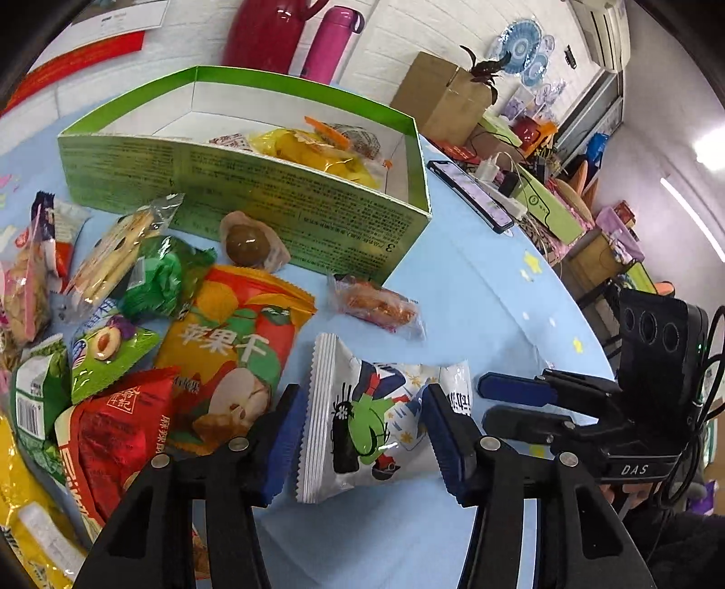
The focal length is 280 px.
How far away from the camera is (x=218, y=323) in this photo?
0.384 feet

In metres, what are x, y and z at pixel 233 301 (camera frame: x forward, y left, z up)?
(0.128, 0.065, 0.008)

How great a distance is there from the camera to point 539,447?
177mm

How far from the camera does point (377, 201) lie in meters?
0.127

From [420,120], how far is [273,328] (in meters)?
0.772

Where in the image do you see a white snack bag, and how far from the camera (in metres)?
[372, 416], 0.114 metres

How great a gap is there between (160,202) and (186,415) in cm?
11.4

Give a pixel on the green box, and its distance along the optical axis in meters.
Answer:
[290,199], 0.130 meters

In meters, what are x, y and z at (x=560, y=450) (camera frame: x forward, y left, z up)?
(0.108, -0.104, -0.069)

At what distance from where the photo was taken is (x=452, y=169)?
360mm

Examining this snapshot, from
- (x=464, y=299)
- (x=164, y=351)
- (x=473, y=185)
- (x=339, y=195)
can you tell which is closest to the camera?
(x=164, y=351)

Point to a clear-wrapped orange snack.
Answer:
(375,308)

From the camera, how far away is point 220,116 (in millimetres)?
240

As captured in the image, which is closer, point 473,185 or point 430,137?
point 473,185

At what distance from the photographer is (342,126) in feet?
0.730

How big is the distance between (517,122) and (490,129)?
2.007 feet

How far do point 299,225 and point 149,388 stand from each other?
0.110 meters

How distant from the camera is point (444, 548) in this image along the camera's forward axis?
114mm

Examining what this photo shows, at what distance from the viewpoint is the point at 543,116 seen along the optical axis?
1.046m

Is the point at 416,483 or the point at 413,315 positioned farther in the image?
the point at 413,315
